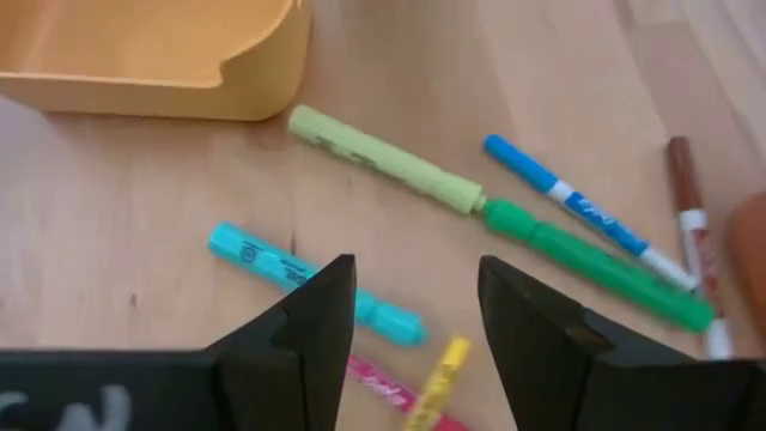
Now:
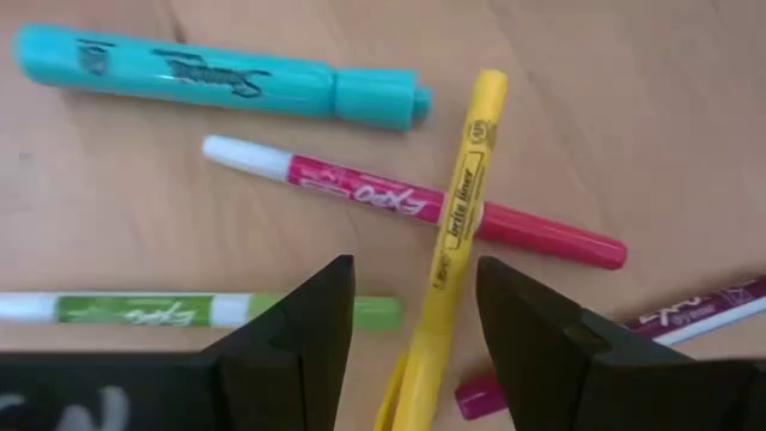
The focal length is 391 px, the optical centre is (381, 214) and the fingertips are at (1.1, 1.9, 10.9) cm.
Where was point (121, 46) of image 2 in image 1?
[265, 252]
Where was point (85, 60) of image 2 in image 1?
[243, 253]
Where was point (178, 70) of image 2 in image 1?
[290, 275]
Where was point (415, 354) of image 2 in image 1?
out of view
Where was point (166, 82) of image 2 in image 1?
[282, 279]
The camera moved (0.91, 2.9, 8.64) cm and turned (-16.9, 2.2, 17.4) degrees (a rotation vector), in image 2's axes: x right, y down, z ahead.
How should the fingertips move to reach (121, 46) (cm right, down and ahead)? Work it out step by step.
Same point in image 1: (265, 252)
Lens distortion: small
Corrected for the turn = (265, 252) rotated by (16.9, -2.2, -17.4) degrees = (248, 173)
Disparity in x = 248 - 121 = 127 px
Pixels from centre = 248 - 381 = -133 px
Depth = (focal length * move right - pixels from centre * move ahead) / disparity = (391 * 0.91 - (-133) * 8.64) / 127 = (355.81 - (-1149.12)) / 127 = 1504.93 / 127 = 11.8 cm
Right of the camera = (x - centre x) * depth / focal length = (121 - 381) * 11.8 / 391 = -7.8 cm
Down from the camera = (y - centre y) * depth / focal length = (46 - 214) * 11.8 / 391 = -5.1 cm
From the fingertips = (right, down, depth) - fingertips = (-7.8, -5.1, 11.8) - (1.1, 1.9, 10.9) = (-8.9, -7.0, 0.9) cm
Between the fingers? no
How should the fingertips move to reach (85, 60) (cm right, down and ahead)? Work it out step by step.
Same point in image 1: (243, 253)
Lens distortion: small
Corrected for the turn = (243, 253) rotated by (16.9, -2.2, -17.4) degrees = (227, 181)
Disparity in x = 227 - 85 = 142 px
Pixels from centre = 227 - 381 = -154 px
Depth = (focal length * move right - pixels from centre * move ahead) / disparity = (391 * 0.91 - (-154) * 8.64) / 142 = (355.81 - (-1330.56)) / 142 = 1686.37 / 142 = 11.9 cm
Right of the camera = (x - centre x) * depth / focal length = (85 - 381) * 11.9 / 391 = -9.0 cm
Down from the camera = (y - centre y) * depth / focal length = (60 - 214) * 11.9 / 391 = -4.7 cm
From the fingertips = (right, down, depth) - fingertips = (-9.0, -4.7, 11.9) - (1.1, 1.9, 10.9) = (-10.1, -6.6, 1.0) cm
Between the fingers? no
